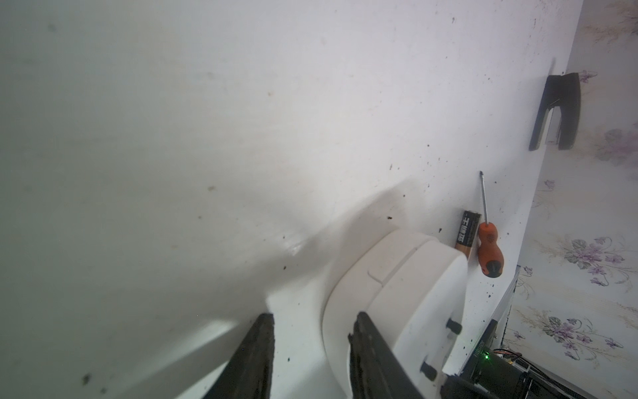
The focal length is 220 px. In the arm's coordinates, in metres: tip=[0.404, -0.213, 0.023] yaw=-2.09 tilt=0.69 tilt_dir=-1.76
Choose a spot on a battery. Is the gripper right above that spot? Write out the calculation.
Battery: pixel (470, 219)
Spot straight below the gripper: (298, 305)
Gap right in the image: about 0.200 m
Gap up in the image: about -0.004 m
Image right, in the arm's axes = (cos(yaw), sin(yaw)) = (cos(-2.09), sin(-2.09)) = (-0.496, -0.868)
Image up, in the arm's axes = (-sin(yaw), cos(yaw)) = (0.868, -0.496)
Move = gap right * image right + gap up * image up = 0.200 * (-0.496, -0.868) + (-0.004) * (0.868, -0.496) = (-0.103, -0.172) m
Target = tip + move = (0.404, -0.213) + (-0.103, -0.172) = (0.301, -0.385) m
Length of the move = sqrt((-0.103)^2 + (-0.172)^2) = 0.200 m
Lined up (within 0.02 m)? 0.200 >= 0.02, so no
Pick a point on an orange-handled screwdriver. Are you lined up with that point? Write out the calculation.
Orange-handled screwdriver: pixel (490, 255)
Spot straight below the gripper: (298, 305)
Gap right in the image: about 0.280 m
Gap up in the image: about -0.066 m, ignoring height (the point only appears above the landing spot because of the viewpoint)
Image right, in the arm's axes = (cos(yaw), sin(yaw)) = (cos(-2.09), sin(-2.09)) = (-0.496, -0.868)
Image up, in the arm's axes = (-sin(yaw), cos(yaw)) = (0.868, -0.496)
Move = gap right * image right + gap up * image up = 0.280 * (-0.496, -0.868) + (-0.066) * (0.868, -0.496) = (-0.196, -0.210) m
Target = tip + move = (0.404, -0.213) + (-0.196, -0.210) = (0.208, -0.423) m
Length of the move = sqrt((-0.196)^2 + (-0.210)^2) = 0.287 m
Lined up (within 0.02 m)? 0.287 >= 0.02, so no
